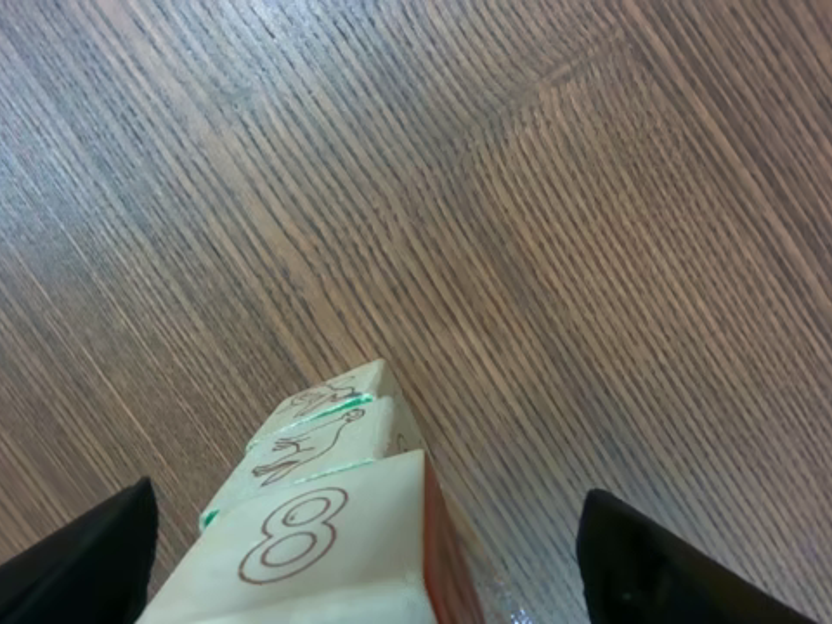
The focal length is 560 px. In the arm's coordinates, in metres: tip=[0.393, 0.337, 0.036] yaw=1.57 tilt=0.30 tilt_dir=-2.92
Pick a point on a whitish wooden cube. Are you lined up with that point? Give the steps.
Whitish wooden cube: pixel (331, 552)
Spot straight below the gripper: (380, 424)
Error right in the picture ≈ -0.001 m
Error up in the picture ≈ 0.015 m, after correcting for the viewing angle (in raw pixels, the point is below the landing spot)
Picture right, in the arm's axes = (cos(yaw), sin(yaw)) = (cos(1.57), sin(1.57)) = (0.001, 1.000)
Picture up, in the arm's axes = (-sin(yaw), cos(yaw)) = (-1.000, 0.001)
Move = error right × picture right + error up × picture up = -0.001 × (0.001, 1.000) + 0.015 × (-1.000, 0.001) = (-0.015, -0.001) m
Goal = tip + move = (0.393, 0.337) + (-0.015, -0.001) = (0.378, 0.336) m
Distance to move = √((-0.015)² + (-0.001)²) = 0.015 m
Lined up (within 0.02 m)? 0.015 < 0.02, so yes
